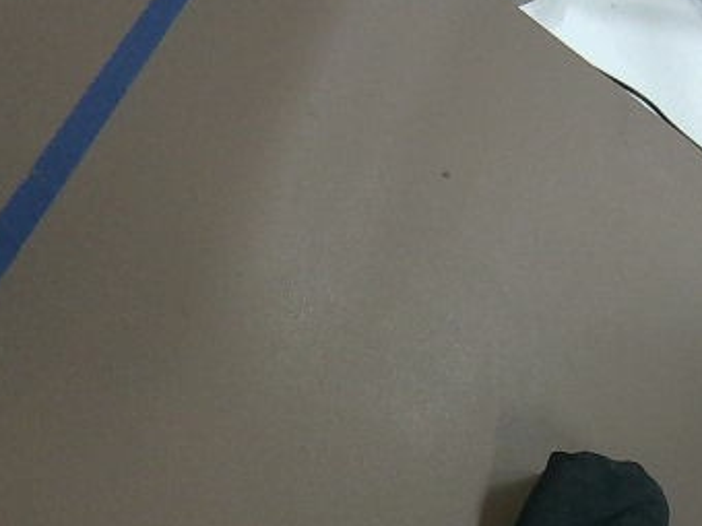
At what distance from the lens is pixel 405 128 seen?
1.252 feet

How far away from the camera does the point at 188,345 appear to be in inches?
11.80

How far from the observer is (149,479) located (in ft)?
0.91

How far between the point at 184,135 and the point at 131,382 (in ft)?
0.29

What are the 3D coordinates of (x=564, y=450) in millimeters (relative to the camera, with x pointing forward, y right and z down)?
(356, 81, 71)

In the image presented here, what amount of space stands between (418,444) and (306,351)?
50 millimetres

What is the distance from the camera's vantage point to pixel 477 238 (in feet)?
1.24

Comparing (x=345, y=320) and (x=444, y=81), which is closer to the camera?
(x=345, y=320)

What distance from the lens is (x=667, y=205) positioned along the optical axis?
0.45 metres

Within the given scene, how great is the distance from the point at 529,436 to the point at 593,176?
0.14 metres

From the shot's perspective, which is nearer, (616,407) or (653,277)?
(616,407)

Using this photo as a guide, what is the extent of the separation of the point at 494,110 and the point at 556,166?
0.121 feet

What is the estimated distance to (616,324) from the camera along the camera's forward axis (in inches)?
15.59

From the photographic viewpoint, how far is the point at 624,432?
37.4 cm

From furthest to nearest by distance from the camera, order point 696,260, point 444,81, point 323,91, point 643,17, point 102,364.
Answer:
point 643,17, point 696,260, point 444,81, point 323,91, point 102,364

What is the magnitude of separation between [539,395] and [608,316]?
0.06 meters

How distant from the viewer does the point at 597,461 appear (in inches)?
12.87

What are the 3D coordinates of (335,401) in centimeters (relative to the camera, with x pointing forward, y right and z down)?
(31.6, -0.5, 4.5)

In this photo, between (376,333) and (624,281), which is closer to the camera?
(376,333)

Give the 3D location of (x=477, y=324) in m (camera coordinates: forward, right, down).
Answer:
(0.359, 0.048, 0.023)

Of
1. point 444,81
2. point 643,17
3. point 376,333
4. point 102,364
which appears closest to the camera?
point 102,364

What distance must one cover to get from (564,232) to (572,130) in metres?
0.06

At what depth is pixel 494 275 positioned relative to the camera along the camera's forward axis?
37.4cm
